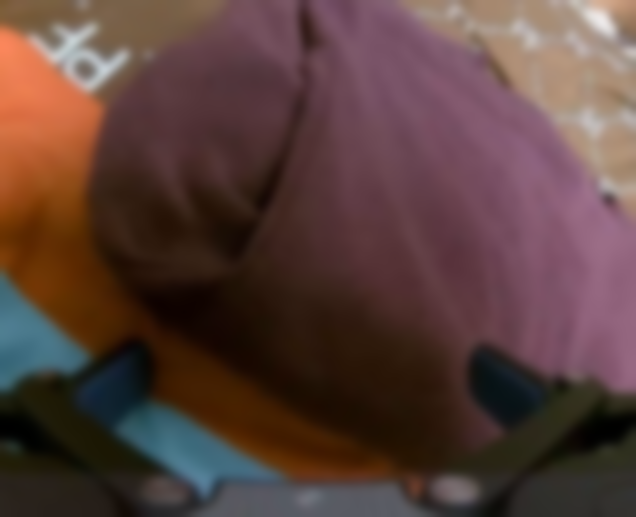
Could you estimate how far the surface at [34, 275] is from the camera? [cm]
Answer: 12.8 centimetres.
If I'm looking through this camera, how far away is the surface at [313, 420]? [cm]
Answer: 15.7 centimetres.
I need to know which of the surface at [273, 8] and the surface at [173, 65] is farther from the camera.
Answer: The surface at [273, 8].
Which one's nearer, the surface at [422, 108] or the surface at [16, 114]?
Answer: The surface at [16, 114].
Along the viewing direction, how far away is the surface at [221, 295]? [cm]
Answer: 13.6 centimetres.
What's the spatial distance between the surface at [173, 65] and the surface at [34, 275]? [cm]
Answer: 7.9 centimetres.
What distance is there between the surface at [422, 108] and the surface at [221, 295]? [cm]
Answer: 16.5 centimetres.
